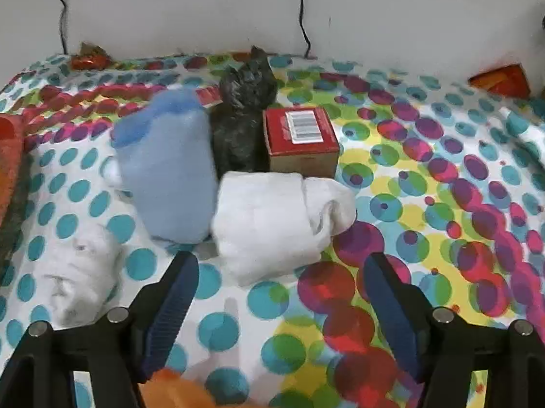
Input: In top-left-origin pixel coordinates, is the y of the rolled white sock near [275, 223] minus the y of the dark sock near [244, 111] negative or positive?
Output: positive
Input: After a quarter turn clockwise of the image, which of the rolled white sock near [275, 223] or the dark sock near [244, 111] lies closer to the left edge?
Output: the rolled white sock
